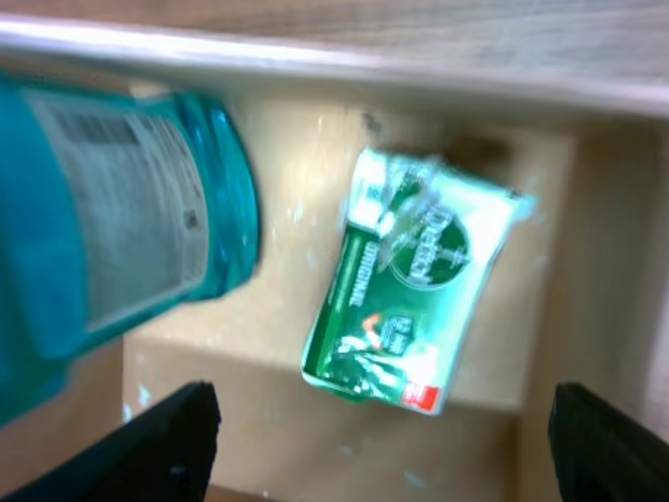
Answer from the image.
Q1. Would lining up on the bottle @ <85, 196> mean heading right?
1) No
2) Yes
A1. 1)

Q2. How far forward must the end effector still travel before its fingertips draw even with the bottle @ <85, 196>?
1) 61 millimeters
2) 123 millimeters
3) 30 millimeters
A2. 3)

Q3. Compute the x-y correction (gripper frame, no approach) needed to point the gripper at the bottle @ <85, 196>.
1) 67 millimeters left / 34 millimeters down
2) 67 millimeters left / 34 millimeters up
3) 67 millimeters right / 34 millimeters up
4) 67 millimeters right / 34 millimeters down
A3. 2)

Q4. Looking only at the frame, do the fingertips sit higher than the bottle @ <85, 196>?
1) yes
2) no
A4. 2)

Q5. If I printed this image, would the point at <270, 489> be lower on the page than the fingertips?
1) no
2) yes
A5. 2)

